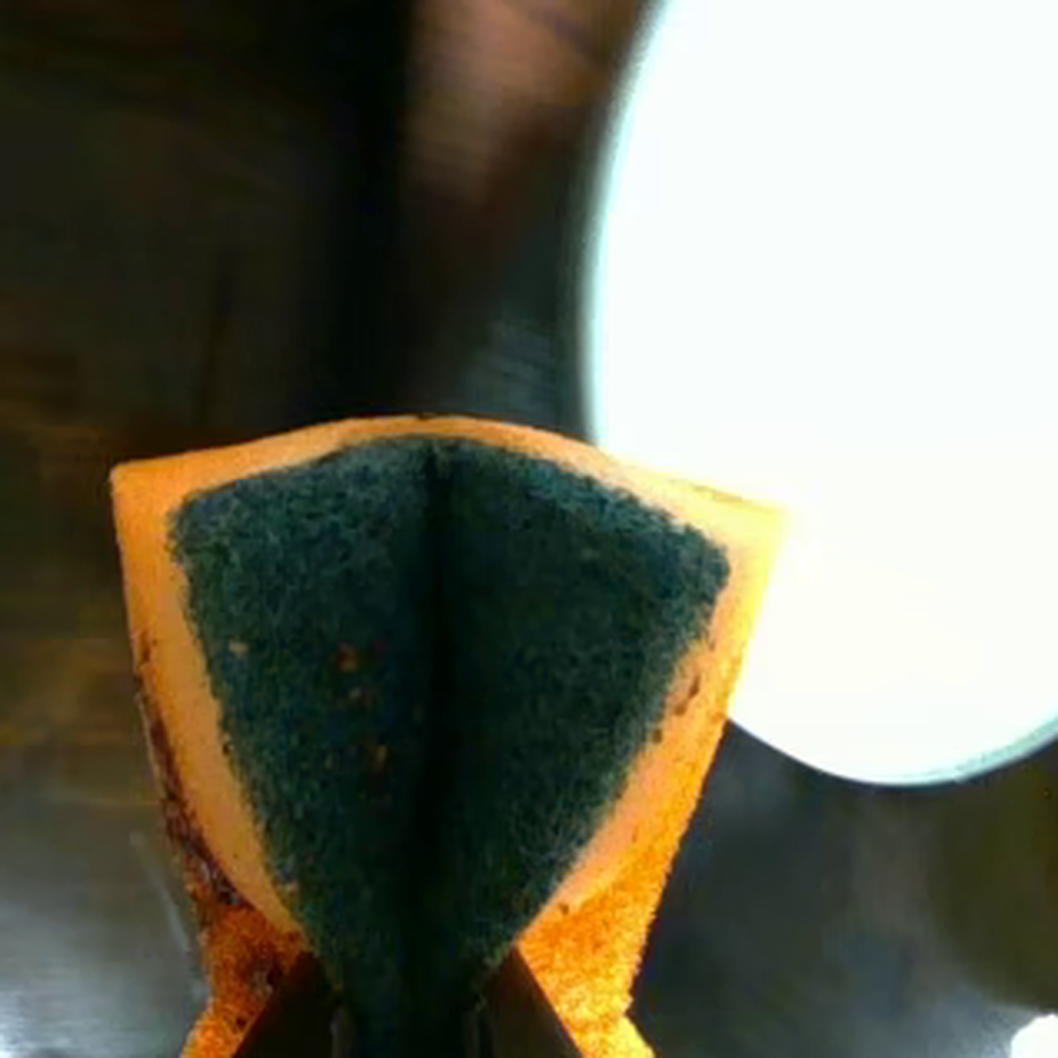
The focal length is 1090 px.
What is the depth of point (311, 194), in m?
0.175
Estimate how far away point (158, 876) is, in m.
0.186
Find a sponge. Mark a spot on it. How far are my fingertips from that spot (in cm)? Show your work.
Where the fingertips would meet: at (394, 984), depth: about 9.5 cm
Sponge: at (444, 603), depth: about 8.7 cm
Forward = object depth - fingertip depth = 8.7 - 9.5 = -0.8 cm
Right of the fingertips: about 0.4 cm
Down from the fingertips: about -3.4 cm
Straight-line distance = sqrt(forward^2 + right^2 + down^2) = sqrt((-0.8)^2 + 0.4^2 + (-3.4)^2) = 3.5 cm
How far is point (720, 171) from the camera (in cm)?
18.3
